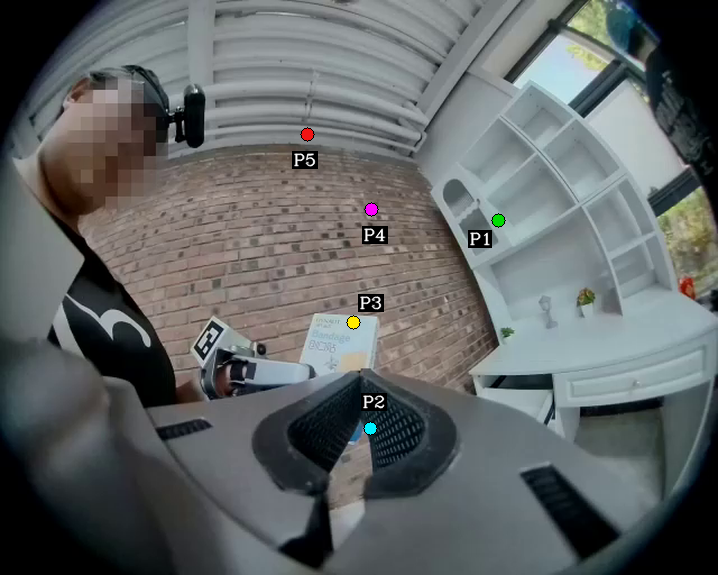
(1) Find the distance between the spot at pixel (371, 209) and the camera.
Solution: about 1018 mm
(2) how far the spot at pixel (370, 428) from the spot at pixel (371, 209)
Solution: about 1099 mm
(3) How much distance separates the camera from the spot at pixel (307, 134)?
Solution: about 1072 mm
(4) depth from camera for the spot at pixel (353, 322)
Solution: about 192 mm
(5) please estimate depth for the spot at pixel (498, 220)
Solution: about 754 mm
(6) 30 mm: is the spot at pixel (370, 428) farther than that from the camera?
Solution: yes
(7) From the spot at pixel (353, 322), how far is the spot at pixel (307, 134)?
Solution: about 1614 mm
